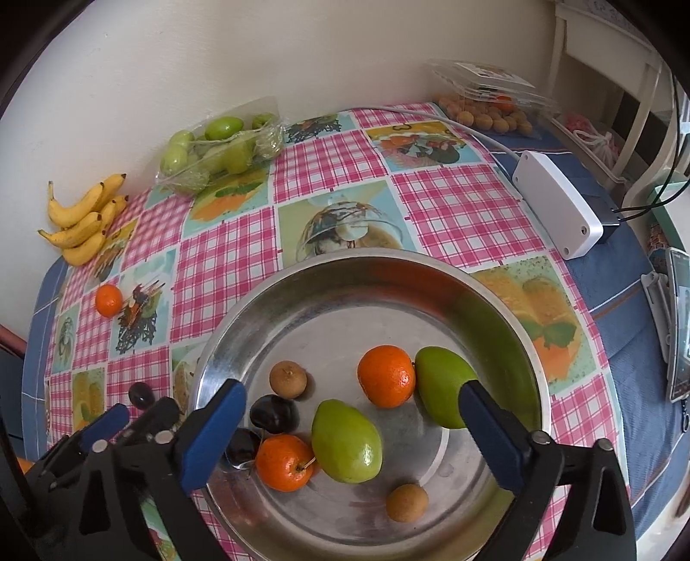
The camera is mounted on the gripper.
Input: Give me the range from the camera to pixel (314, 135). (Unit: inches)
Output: 12.3 inches
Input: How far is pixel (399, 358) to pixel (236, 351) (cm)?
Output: 11.4 centimeters
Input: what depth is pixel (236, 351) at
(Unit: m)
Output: 0.177 meters
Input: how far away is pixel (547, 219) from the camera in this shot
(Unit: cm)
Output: 19.8 centimeters
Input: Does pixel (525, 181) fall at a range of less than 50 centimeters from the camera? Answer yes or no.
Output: yes
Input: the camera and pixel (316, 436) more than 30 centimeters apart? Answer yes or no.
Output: no
